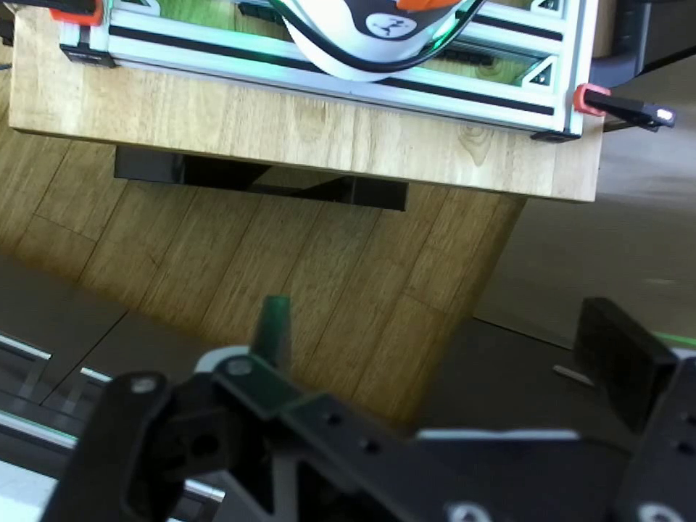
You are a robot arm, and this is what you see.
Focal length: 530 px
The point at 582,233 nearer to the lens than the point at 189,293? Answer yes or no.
yes
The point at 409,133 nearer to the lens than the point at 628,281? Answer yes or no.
yes
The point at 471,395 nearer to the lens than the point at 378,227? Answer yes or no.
yes
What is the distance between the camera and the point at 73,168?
116.9 cm
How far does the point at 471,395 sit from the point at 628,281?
41.3 cm
